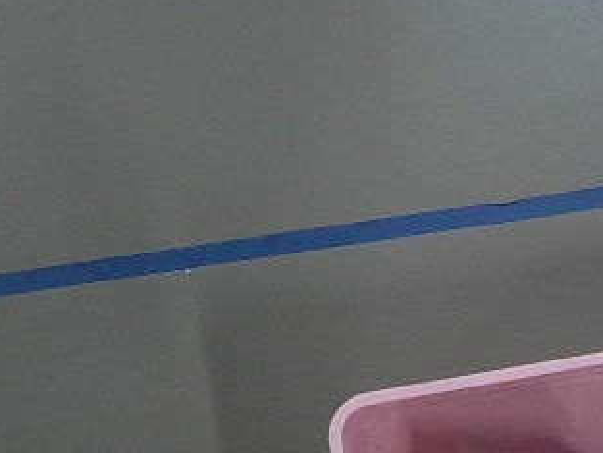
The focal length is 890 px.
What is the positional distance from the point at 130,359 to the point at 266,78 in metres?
0.14

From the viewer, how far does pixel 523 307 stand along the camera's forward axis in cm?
40.3

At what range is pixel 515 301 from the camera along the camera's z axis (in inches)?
15.91

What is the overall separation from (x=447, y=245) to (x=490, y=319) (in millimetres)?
39

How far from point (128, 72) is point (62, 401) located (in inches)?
6.06

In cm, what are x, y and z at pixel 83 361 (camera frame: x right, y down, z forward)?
(-9.6, 6.1, 41.4)

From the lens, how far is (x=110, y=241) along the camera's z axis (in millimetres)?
422

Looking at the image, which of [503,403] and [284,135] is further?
[284,135]

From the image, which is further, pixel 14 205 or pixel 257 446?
pixel 14 205

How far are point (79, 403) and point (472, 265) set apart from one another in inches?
7.37

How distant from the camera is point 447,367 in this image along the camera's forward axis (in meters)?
0.40

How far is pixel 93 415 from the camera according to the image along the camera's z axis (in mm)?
409

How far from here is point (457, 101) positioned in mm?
423

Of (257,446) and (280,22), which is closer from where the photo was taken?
(257,446)

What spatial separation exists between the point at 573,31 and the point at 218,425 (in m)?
0.25

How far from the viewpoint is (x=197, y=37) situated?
0.44 meters

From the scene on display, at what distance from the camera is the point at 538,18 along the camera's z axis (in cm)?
42.7

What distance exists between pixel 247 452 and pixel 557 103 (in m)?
0.22

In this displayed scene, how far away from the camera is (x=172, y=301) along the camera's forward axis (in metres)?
0.41

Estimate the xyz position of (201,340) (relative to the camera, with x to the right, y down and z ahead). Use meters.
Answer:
(-0.045, 0.052, 0.412)

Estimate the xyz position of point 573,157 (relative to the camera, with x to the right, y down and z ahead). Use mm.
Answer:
(128, -33, 414)
